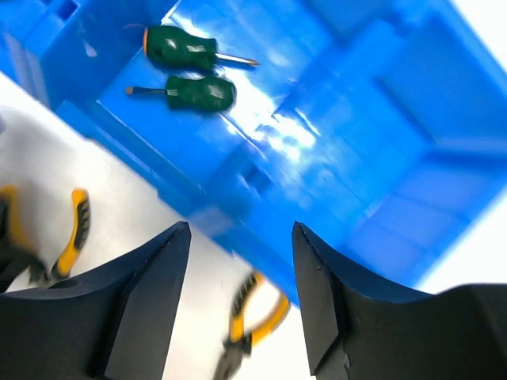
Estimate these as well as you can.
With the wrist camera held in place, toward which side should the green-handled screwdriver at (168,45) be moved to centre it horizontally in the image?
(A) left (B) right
B
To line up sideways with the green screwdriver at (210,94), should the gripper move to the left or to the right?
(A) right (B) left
B
